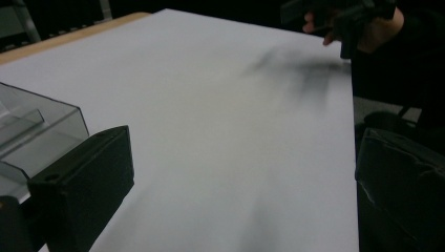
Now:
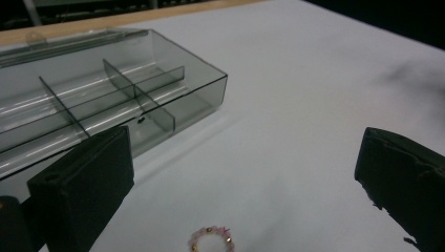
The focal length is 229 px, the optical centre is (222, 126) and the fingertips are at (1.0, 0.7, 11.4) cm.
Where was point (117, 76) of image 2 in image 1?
out of view
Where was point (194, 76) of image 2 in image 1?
[53, 115]
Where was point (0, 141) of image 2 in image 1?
out of view
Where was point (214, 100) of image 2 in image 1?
[79, 133]
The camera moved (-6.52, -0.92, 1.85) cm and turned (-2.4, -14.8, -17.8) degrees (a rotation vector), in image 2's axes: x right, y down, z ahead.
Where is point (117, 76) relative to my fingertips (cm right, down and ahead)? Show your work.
In image 1: out of view, so can't triangulate
Estimated depth ≈ 23.3 cm
Right of the camera = (x − centre x) × depth / focal length = (117 − 222) × 23.3 / 229 = -10.7 cm
Down from the camera = (y − centre y) × depth / focal length = (76 − 126) × 23.3 / 229 = -5.1 cm
Offset = (right, down, depth) − fingertips = (-10.7, -5.1, 23.3) − (1.0, 0.7, 11.4) = (-11.7, -5.8, 11.9) cm
Between the fingers? no
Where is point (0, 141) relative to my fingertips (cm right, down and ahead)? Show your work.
In image 1: out of view, so can't triangulate
Estimated depth ≈ 16.0 cm
Right of the camera ≈ -15.7 cm
Down from the camera ≈ 1.1 cm
Offset = (right, down, depth) − fingertips = (-15.7, 1.1, 16.0) − (1.0, 0.7, 11.4) = (-16.7, 0.4, 4.6) cm
Between the fingers? no
